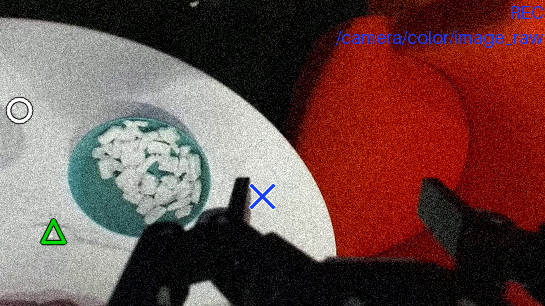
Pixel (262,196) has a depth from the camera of 51 centimeters.
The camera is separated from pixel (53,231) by 48 centimeters.
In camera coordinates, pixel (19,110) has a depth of 41 centimeters.
